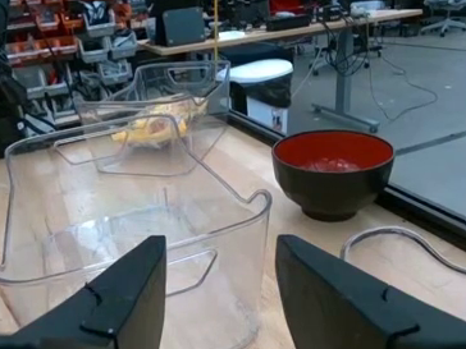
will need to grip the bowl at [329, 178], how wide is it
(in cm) 10.2 cm.
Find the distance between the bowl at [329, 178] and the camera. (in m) 0.367 m.
